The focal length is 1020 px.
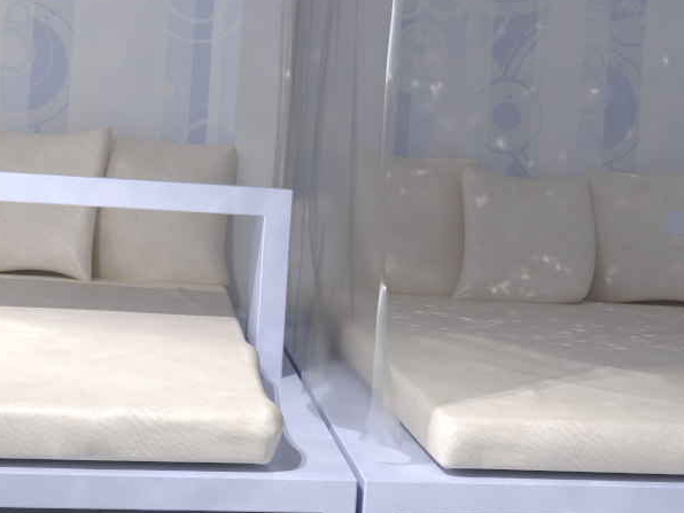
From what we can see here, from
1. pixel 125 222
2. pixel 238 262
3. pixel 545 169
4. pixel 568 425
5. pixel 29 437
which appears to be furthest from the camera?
pixel 545 169

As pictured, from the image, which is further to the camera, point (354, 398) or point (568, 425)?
point (354, 398)

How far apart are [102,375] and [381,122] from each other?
2.24 ft

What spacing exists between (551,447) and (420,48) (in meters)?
2.43

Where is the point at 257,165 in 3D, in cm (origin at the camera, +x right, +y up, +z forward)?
(-30, 32, 361)

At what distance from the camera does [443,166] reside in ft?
12.1

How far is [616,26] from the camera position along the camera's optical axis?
13.1 feet

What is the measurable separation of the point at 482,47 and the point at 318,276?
2.02 meters

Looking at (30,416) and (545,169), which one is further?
(545,169)

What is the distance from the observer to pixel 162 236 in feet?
11.2

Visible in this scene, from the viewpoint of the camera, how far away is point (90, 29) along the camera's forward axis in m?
3.67

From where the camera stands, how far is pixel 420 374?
2.06 metres

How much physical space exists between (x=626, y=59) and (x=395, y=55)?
2.63 metres

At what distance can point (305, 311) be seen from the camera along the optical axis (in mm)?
2550

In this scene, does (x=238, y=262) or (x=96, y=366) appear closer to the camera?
(x=96, y=366)

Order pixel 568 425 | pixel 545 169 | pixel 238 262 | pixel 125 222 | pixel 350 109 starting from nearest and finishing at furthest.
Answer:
1. pixel 568 425
2. pixel 350 109
3. pixel 125 222
4. pixel 238 262
5. pixel 545 169

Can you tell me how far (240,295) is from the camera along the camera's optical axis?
364 centimetres

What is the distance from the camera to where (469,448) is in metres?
1.69

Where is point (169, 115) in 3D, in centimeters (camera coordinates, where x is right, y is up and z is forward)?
(-64, 52, 374)

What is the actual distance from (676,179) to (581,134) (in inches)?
16.4

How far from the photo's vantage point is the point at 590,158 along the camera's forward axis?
13.2 feet

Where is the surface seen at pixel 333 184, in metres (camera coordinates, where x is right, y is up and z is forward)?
(-0.02, 0.15, 2.16)

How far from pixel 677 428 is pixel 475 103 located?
2.33 metres
